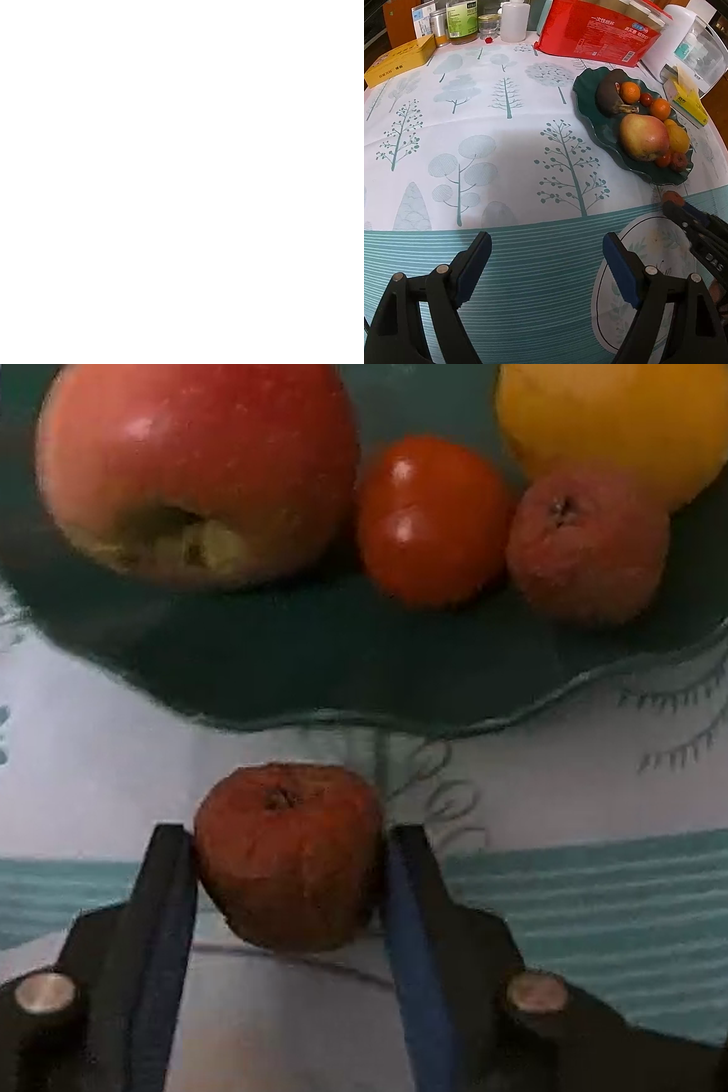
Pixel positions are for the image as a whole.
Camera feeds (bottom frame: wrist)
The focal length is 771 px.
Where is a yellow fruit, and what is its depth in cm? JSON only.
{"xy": [617, 398], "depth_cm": 13.0}
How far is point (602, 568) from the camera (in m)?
0.125
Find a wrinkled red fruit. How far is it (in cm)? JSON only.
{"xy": [586, 546], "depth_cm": 12.5}
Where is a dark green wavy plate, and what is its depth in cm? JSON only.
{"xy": [156, 647], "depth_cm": 15.6}
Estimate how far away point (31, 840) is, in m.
0.161
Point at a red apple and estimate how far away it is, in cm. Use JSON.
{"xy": [201, 442], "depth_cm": 13.1}
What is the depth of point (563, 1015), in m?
0.071
